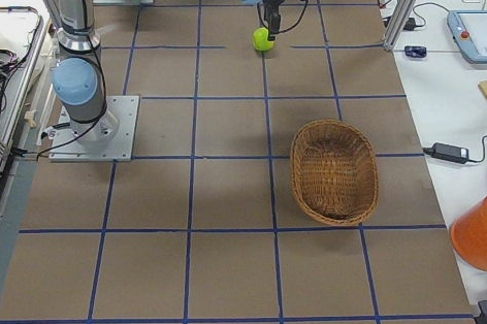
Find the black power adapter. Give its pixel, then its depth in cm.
(454, 154), 125.3 cm
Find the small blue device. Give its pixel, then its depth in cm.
(412, 51), 149.2 cm
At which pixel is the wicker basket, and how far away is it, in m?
(334, 171), 1.132 m
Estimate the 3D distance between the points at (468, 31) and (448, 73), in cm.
23.1
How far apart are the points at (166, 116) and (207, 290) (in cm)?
59.0
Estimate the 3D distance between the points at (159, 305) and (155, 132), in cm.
54.4
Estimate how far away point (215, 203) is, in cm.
110.5
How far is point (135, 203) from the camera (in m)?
1.110
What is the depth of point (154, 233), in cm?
106.0
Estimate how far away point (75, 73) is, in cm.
103.3
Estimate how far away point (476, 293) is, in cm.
104.9
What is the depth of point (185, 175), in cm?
114.9
